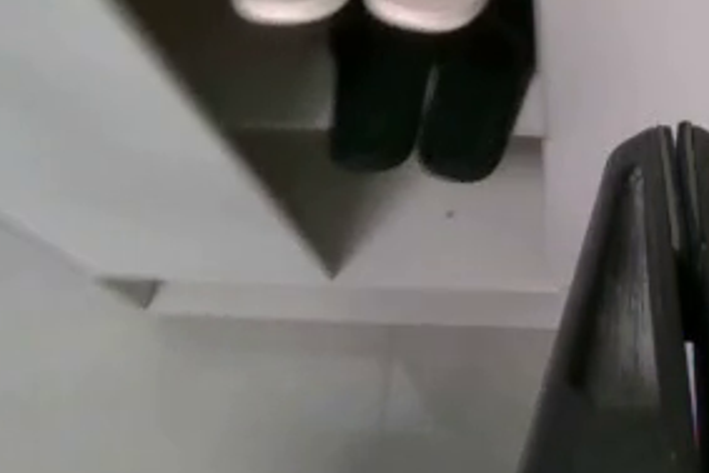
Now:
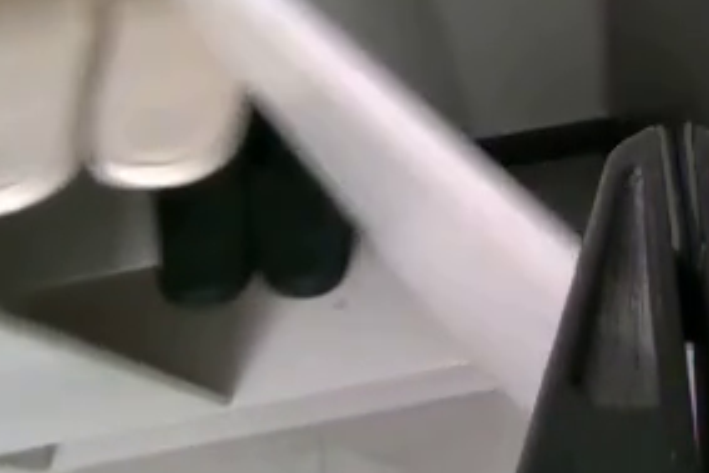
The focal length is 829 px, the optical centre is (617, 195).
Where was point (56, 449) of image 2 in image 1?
[160, 287]
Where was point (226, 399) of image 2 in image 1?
[332, 273]
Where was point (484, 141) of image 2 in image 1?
hidden
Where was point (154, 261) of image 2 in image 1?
[328, 123]
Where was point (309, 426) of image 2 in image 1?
[386, 327]
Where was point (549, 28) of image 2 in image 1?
hidden
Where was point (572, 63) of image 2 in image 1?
hidden
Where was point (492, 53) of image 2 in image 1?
hidden
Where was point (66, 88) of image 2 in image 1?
out of view
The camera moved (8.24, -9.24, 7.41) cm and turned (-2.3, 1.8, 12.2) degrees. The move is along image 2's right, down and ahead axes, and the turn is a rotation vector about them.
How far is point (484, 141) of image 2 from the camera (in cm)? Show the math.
Same point in image 1: hidden, so can't triangulate
Depth by eye ≈ 110.1 cm
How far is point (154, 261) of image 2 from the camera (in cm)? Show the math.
Same point in image 1: (328, 123)
Lens distortion: small
Without the rotation = (328, 123) rotated by (2.3, -1.8, -12.2) degrees = (285, 155)
Parallax in x = 285 - 154 = 131 px
Pixels from centre = 285 - 617 = -332 px
Depth = (focal length * move right - pixels from centre * move ahead) / parallax = (829 * 8.24 - (-332) * 7.41) / 131 = (6830.96 - (-2460.12)) / 131 = 9291.08 / 131 = 70.9 cm
